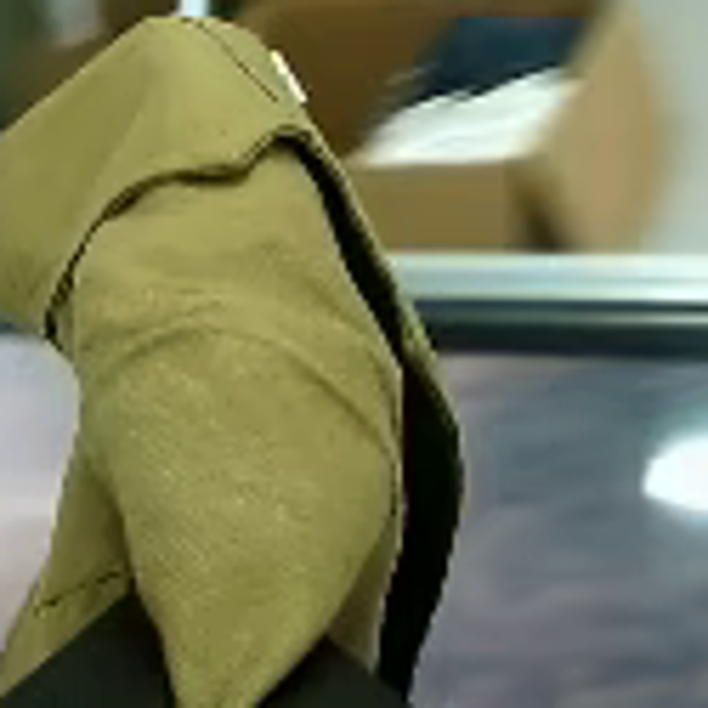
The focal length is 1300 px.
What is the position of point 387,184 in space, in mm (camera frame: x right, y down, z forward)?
(42, -219, 1715)

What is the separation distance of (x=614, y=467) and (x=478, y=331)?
191 mm

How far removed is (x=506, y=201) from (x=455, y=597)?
0.966 meters

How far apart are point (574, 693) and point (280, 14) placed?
157.1 centimetres

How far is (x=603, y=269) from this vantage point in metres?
1.082

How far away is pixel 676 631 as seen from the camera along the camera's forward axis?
785 millimetres

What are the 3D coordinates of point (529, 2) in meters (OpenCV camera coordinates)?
(0.277, -0.563, 2.193)

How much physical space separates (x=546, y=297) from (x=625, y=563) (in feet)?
0.907

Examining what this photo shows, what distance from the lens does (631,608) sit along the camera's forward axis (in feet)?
2.643

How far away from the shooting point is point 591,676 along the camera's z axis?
75.8 centimetres

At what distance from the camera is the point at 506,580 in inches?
32.95

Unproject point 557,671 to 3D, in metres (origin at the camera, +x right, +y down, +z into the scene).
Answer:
(0.118, 0.185, 0.764)

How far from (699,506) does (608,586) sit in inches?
3.85

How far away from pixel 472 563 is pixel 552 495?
0.285 feet

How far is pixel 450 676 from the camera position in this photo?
2.519ft

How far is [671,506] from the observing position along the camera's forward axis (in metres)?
0.885

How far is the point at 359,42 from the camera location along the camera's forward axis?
214.1cm

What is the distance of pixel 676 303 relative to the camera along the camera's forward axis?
1038mm
